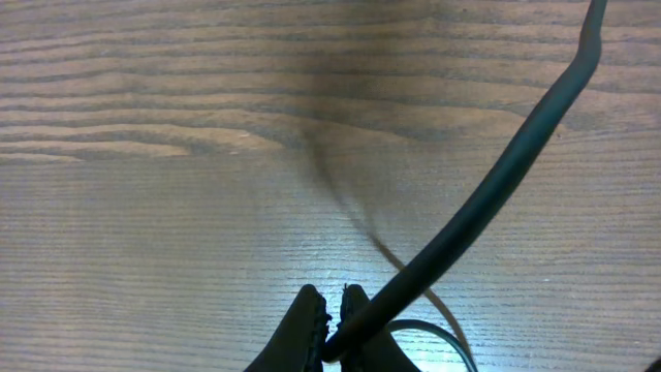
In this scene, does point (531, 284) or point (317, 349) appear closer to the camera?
point (317, 349)

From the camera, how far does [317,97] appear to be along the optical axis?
0.650 feet

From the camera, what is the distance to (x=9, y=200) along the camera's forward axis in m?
0.224

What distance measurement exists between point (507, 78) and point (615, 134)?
0.213 ft

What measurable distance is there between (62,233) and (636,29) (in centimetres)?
36.3

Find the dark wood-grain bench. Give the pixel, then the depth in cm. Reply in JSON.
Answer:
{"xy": [156, 124], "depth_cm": 21.0}

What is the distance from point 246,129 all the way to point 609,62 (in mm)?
206

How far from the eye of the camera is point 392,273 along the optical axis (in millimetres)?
197

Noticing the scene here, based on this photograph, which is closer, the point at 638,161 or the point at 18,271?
the point at 638,161

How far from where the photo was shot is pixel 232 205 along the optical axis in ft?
0.677

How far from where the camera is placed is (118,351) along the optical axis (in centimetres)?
21.9

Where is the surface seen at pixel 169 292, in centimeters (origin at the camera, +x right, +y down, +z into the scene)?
(-10.4, 6.8, 21.3)

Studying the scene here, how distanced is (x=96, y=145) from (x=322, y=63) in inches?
6.11

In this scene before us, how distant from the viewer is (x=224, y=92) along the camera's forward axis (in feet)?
0.670

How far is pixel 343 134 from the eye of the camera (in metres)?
0.197

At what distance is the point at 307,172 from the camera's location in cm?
20.0

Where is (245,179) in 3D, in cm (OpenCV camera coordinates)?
(-5.3, -0.5, 20.5)

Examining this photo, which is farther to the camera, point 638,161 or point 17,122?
point 17,122
